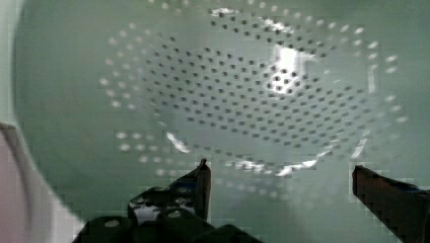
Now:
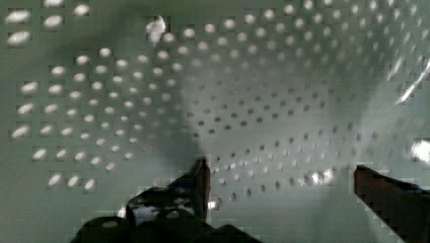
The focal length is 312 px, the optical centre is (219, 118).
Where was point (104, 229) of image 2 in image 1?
on the gripper
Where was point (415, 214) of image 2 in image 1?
on the gripper
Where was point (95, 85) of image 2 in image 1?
out of view
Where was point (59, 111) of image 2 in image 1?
out of view
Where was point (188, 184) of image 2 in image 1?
on the gripper
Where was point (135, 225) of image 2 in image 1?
on the gripper
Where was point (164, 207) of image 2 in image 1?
on the gripper
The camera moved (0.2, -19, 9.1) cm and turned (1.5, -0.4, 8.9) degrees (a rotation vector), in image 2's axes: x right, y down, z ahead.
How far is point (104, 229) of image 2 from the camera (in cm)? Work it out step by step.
Match in image 1: it moves with the camera, so can't triangulate
Estimated depth ≈ 9.4 cm
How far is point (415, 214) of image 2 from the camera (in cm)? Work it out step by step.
Match in image 1: it moves with the camera, so can't triangulate
Estimated depth ≈ 12.1 cm
